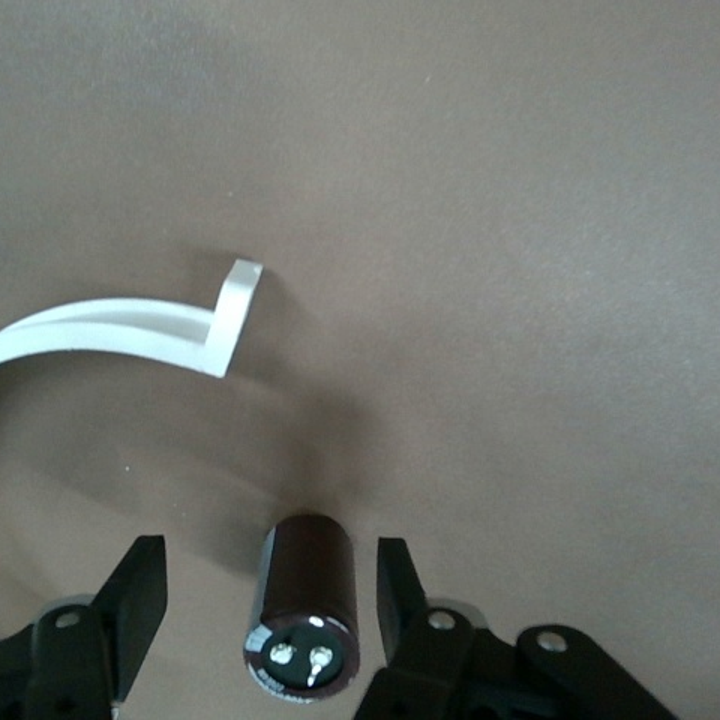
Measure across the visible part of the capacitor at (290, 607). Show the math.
True size ≈ 2.6 cm
Edges: (254, 607), (356, 607)
Size in pixels = 356 − 254 = 102 px
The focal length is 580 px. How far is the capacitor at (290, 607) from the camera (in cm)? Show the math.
Depth = focal length × true size ÷ size in pixels = 580 × 2.6 ÷ 102 = 14.8 cm
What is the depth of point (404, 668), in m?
0.093
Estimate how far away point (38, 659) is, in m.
0.101
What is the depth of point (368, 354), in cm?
16.4
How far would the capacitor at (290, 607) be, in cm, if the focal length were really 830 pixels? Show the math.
Depth = focal length × true size ÷ size in pixels = 830 × 2.6 ÷ 102 = 21.2 cm
